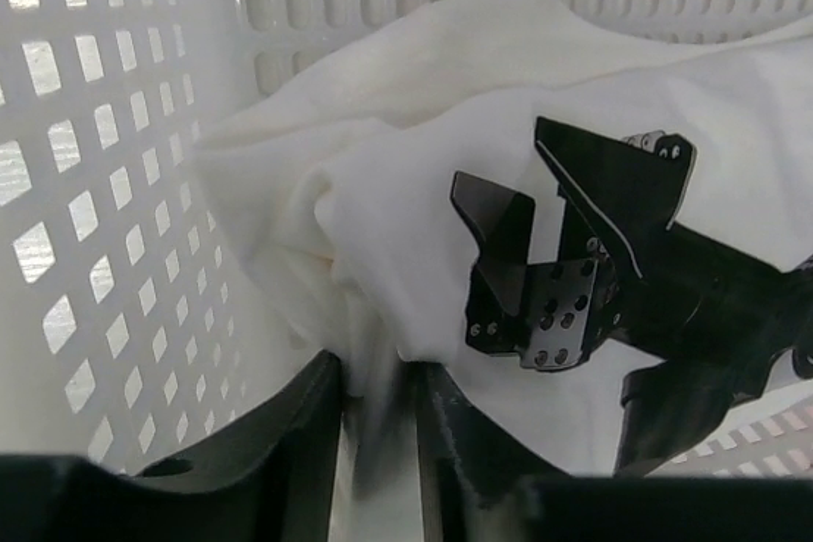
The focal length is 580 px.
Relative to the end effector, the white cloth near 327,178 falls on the left.
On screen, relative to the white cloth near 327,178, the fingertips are lower.
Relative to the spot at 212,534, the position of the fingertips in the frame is higher.
